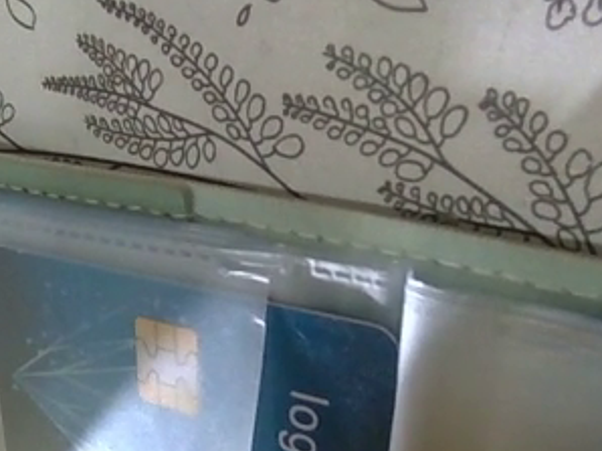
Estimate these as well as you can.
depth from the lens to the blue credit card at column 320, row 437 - 8.4 centimeters.
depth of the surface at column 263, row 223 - 8.4 centimeters.
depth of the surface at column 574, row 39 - 6.8 centimeters.
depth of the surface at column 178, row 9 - 8.6 centimeters.
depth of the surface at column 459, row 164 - 7.5 centimeters.
